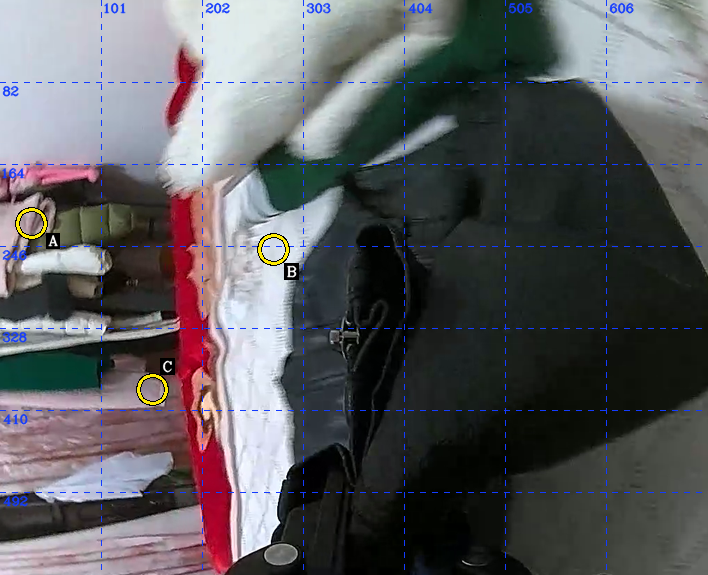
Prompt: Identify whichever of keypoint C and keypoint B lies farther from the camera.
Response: keypoint C

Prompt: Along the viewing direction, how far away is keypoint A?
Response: 1373 millimetres

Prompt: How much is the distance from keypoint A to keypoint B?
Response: 1540 millimetres

